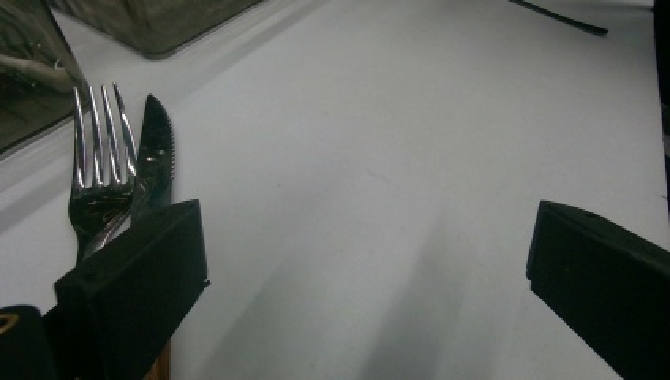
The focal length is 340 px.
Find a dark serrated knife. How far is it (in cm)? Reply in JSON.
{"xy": [152, 193], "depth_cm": 13.6}
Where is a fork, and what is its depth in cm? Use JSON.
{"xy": [98, 206], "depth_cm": 13.1}
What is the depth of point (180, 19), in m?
0.185
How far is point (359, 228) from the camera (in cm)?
14.3
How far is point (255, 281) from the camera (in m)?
0.125
